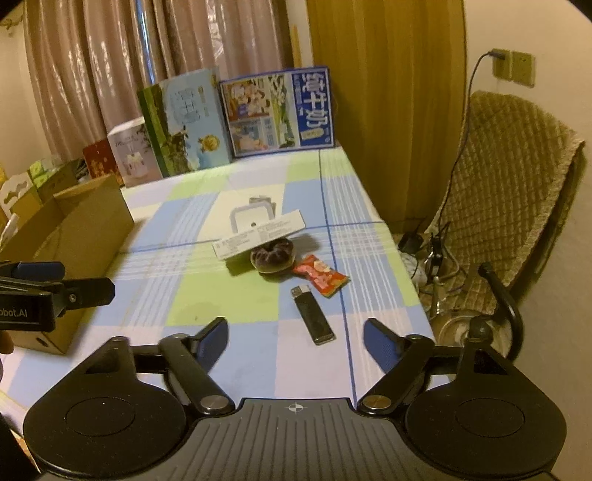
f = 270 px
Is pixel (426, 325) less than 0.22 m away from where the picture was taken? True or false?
false
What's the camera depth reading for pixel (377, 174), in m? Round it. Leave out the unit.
0.87
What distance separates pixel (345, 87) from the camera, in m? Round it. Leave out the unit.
0.68
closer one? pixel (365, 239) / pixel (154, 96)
pixel (365, 239)
